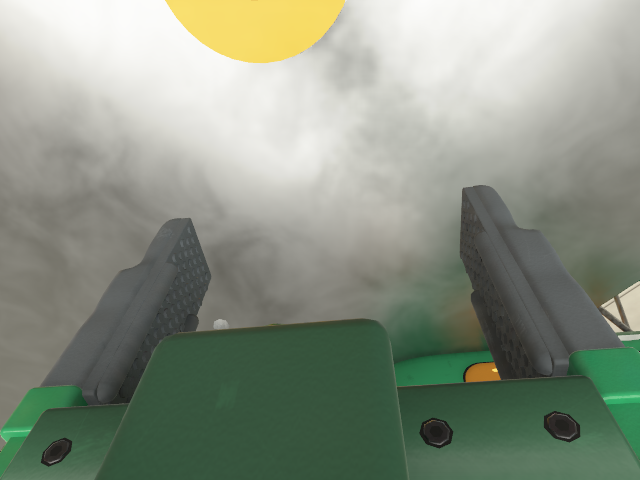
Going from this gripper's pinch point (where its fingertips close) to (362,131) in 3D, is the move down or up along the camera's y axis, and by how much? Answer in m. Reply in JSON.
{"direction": "up", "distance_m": 0.067}

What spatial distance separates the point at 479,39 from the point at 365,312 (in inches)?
8.48

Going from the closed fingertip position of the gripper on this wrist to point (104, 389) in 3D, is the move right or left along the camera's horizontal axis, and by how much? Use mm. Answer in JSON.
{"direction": "left", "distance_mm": 50}

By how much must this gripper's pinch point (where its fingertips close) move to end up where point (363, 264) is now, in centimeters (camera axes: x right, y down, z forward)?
(3.1, 2.1, 17.4)

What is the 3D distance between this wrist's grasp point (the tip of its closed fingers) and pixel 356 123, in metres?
0.136

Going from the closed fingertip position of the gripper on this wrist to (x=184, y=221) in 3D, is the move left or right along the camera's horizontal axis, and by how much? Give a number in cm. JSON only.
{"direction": "left", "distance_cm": 5.1}

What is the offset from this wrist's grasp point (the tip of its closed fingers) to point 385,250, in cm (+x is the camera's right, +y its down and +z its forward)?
(4.7, 1.0, 16.6)

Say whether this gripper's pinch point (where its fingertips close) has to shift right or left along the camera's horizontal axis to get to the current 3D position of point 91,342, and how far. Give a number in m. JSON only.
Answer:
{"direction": "left", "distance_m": 0.058}

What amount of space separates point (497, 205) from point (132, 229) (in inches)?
10.68

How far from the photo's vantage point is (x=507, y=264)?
0.109 meters

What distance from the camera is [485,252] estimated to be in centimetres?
11.6

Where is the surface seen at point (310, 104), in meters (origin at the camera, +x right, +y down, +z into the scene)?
(-0.006, -0.083, 0.266)

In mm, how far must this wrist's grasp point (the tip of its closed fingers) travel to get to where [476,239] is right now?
55

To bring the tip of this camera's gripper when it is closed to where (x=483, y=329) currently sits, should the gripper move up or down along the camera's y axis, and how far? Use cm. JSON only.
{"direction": "down", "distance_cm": 2.7}

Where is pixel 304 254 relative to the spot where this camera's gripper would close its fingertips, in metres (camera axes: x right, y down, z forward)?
(-0.014, 0.013, 0.171)

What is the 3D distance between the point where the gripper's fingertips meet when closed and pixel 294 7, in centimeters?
13.2

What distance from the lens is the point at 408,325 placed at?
14.44 inches

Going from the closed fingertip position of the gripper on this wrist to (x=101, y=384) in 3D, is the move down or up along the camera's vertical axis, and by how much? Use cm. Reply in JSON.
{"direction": "down", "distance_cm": 3.4}

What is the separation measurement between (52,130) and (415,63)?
0.765ft

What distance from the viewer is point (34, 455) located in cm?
7.1
